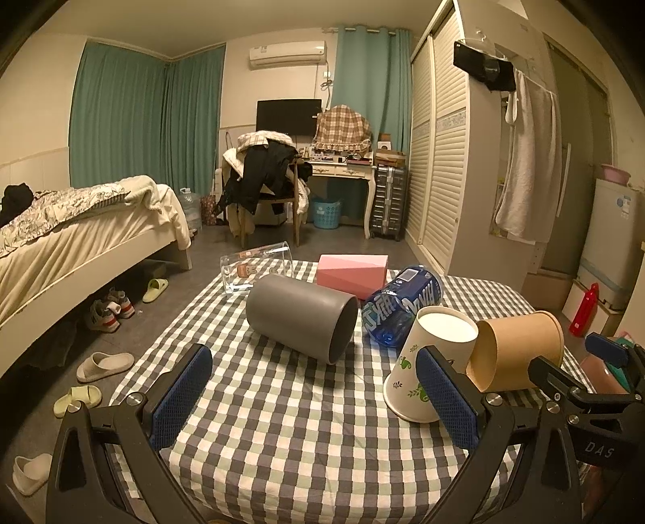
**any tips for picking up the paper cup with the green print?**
Grip it gently around the sides so the paper doesn't crush.

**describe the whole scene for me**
A table with a checked cloth holds several cups, a blue can, a pink block and a clear container, with black gripper parts in the foreground. Behind it is a bedroom with a bed on the left, a desk and chair at the back, and teal curtains. Shoes and slippers lie on the floor by the bed, and a towel hangs on the right.

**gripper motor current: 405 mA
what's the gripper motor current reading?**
The gripper motor current is 405 mA.

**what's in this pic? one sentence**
A wrist-camera view of a bedroom, with gripper jaws reaching toward cups, a can and a pink block on a checked cloth.

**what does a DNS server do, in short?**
Translates domain names to IP addresses

**Quick check: how far is the grey cup located at (302,317) from the white paper cup located at (406,380)? I need it in cm. Number only.**
10

